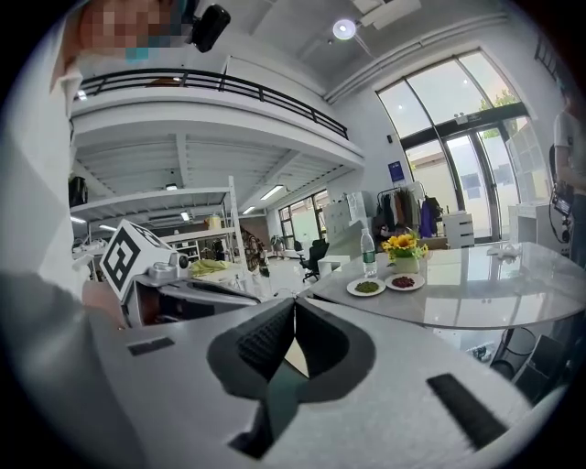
- distance camera to pixel x=344, y=204: 11.7ft
- which nearer pixel x=385, y=193 or pixel x=306, y=168: pixel x=385, y=193
- distance between pixel x=306, y=168 and pixel x=385, y=193: 7.1ft
